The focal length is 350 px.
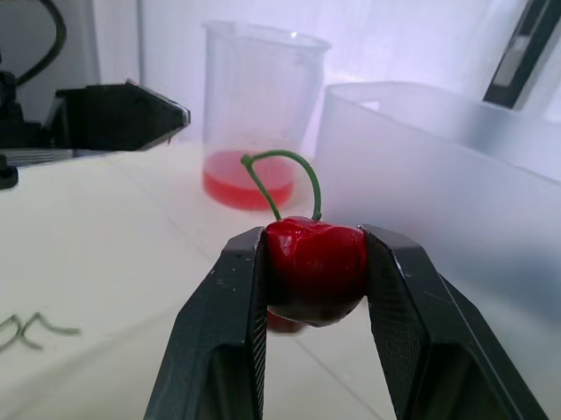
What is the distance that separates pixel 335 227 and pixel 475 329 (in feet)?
0.128

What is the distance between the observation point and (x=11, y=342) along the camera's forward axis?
0.314 metres

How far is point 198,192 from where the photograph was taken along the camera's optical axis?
23.67 inches

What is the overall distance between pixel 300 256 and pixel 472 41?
72.6 cm

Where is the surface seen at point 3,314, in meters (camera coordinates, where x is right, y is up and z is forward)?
(-0.272, -0.102, 0.337)

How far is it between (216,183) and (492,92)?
521mm

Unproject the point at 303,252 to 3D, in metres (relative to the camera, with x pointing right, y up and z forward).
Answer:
(0.005, -0.010, 0.082)

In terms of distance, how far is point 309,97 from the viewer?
0.481 metres

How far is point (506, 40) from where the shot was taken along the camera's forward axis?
1.971ft

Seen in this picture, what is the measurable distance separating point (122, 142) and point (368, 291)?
5.03 inches

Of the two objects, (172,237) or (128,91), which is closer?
(128,91)

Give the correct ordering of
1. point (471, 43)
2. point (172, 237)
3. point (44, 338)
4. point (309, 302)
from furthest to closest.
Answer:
point (471, 43) > point (172, 237) > point (44, 338) > point (309, 302)

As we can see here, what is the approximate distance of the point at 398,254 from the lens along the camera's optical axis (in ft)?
0.243

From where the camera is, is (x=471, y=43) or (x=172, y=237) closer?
(x=172, y=237)

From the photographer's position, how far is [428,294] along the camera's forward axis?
0.209 ft

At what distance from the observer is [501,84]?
612 millimetres

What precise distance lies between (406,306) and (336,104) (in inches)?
13.38

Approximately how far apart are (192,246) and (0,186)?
32.8cm

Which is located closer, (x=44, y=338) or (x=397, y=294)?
(x=397, y=294)

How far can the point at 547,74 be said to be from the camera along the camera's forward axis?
579 mm

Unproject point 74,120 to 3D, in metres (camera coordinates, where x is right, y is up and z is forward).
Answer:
(-0.097, 0.042, 0.161)

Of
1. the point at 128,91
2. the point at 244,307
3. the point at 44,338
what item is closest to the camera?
the point at 244,307

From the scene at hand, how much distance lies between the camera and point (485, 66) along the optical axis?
63.4cm
